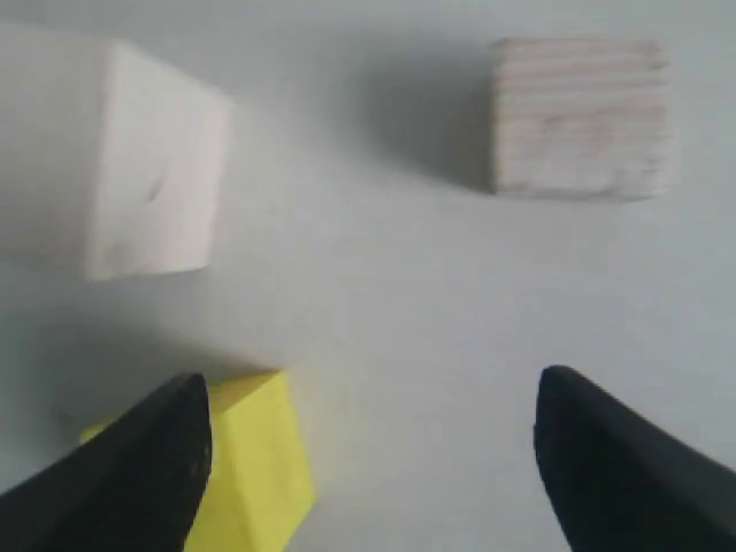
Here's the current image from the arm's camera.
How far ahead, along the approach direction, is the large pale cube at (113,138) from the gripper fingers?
~3 in
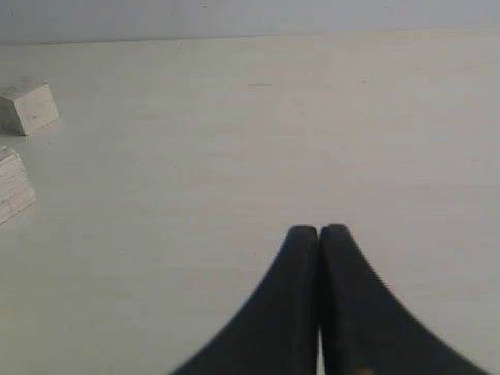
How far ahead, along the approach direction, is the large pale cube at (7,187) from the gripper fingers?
~10 in
